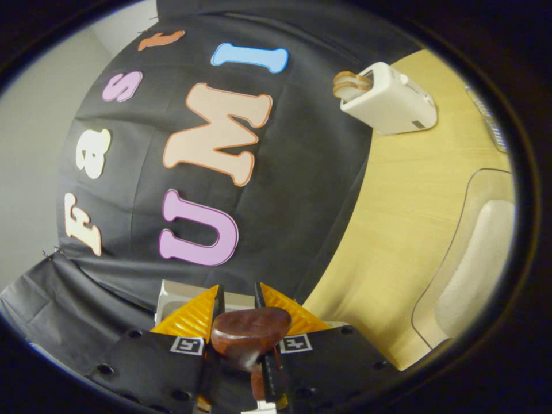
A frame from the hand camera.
Compute the depth of the surface at (370, 175) in camera coordinates.
It's 0.569 m away.
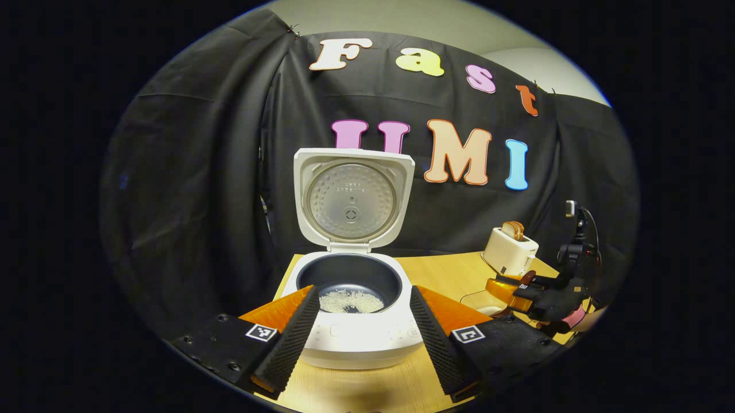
Compute the depth of the surface at (261, 248) in camera coordinates.
It's 0.664 m away.
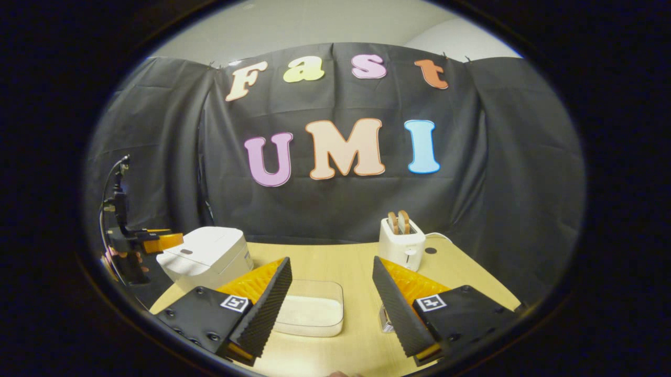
Compute the depth of the surface at (210, 251) in camera coordinates.
It's 0.341 m away.
